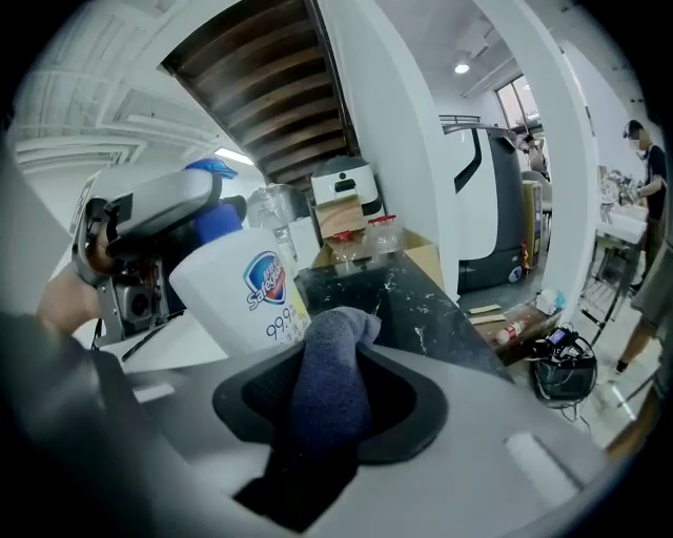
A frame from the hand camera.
Is the spot at pixel (302,180) or the spot at pixel (372,131) the nearer one? Answer: spot at pixel (372,131)
The spot at pixel (331,383) closer than 4.1 cm to the lens? Reply YES or NO. Answer: NO
Is the spot at pixel (351,360) more in the foreground than the spot at pixel (342,192)? Reply YES or NO. Answer: YES
